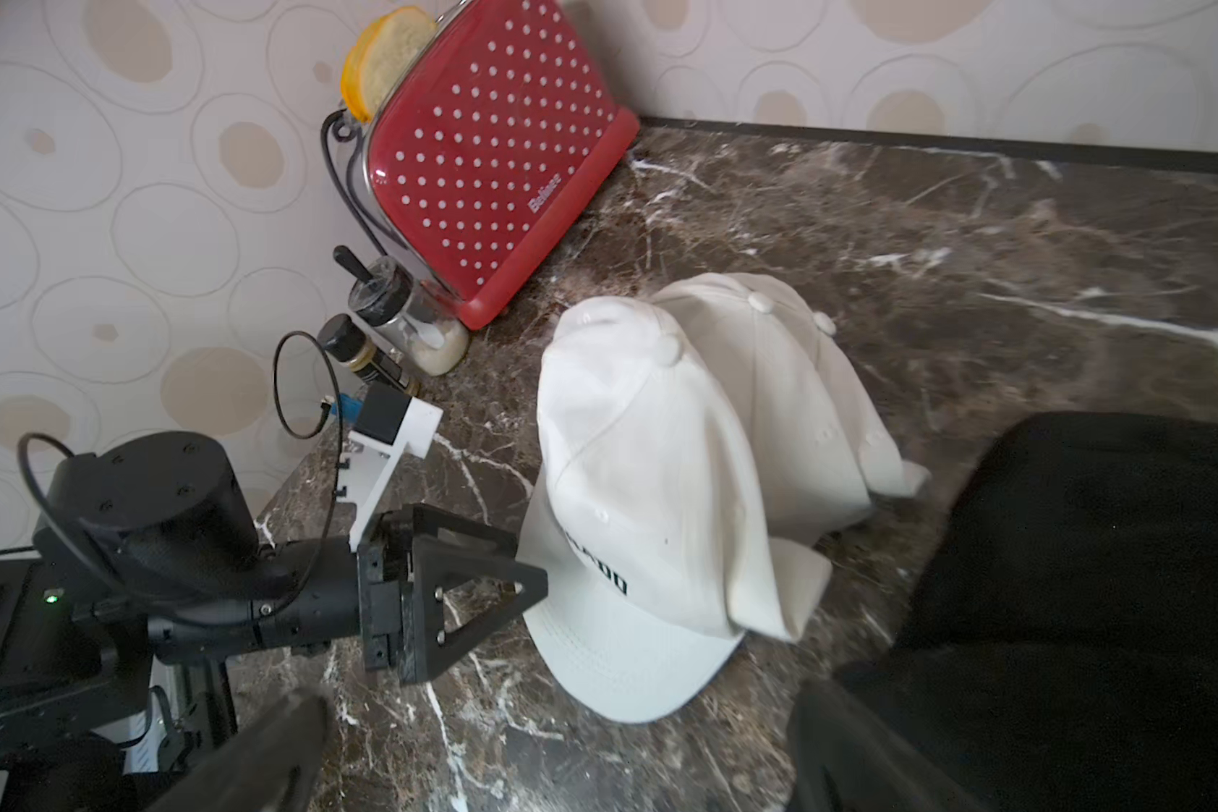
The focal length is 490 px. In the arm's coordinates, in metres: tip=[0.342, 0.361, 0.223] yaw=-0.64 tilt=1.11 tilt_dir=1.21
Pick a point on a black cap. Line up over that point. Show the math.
Black cap: at (1109, 562)
Spot straight below the gripper: (760, 750)
Gap right in the picture ≈ 0.130 m
Gap up in the picture ≈ 0.043 m
Picture right, in the arm's axes = (cos(yaw), sin(yaw)) = (cos(-0.64), sin(-0.64)) = (0.802, -0.597)
Picture up, in the arm's axes = (-sin(yaw), cos(yaw)) = (0.597, 0.802)
Move = gap right × picture right + gap up × picture up = 0.130 × (0.802, -0.597) + 0.043 × (0.597, 0.802) = (0.130, -0.043) m
Target = tip + move = (0.342, 0.361) + (0.130, -0.043) = (0.472, 0.318) m
Length of the move = √(0.130² + (-0.043)²) = 0.137 m
Already lined up (within 0.02 m)? 0.137 ≥ 0.02, so no
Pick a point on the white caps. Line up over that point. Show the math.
White caps: at (682, 464)
Spot straight below the gripper: (760, 750)
Gap right in the picture ≈ 0.010 m (measured in the arm's xy plane; from this camera angle, the point appears left of the landing spot)
Gap up in the picture ≈ 0.089 m
Picture right, in the arm's axes = (cos(yaw), sin(yaw)) = (cos(-0.64), sin(-0.64)) = (0.802, -0.597)
Picture up, in the arm's axes = (-sin(yaw), cos(yaw)) = (0.597, 0.802)
Move = gap right × picture right + gap up × picture up = 0.010 × (0.802, -0.597) + 0.089 × (0.597, 0.802) = (0.061, 0.065) m
Target = tip + move = (0.342, 0.361) + (0.061, 0.065) = (0.403, 0.426) m
Length of the move = √(0.061² + 0.065²) = 0.089 m
Already lined up (within 0.02 m)? 0.089 ≥ 0.02, so no
